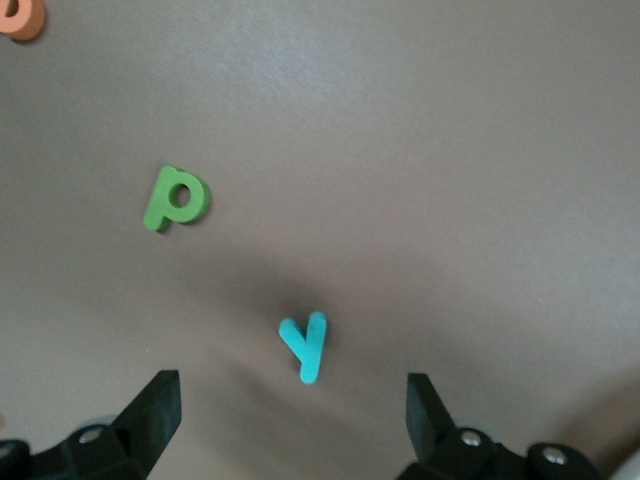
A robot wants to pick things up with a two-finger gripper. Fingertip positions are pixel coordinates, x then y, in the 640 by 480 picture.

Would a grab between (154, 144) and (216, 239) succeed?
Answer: Yes

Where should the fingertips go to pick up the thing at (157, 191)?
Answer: [[137, 185], [226, 222]]

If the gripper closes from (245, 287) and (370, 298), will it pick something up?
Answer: No

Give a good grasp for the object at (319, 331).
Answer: [[259, 340], [345, 348]]

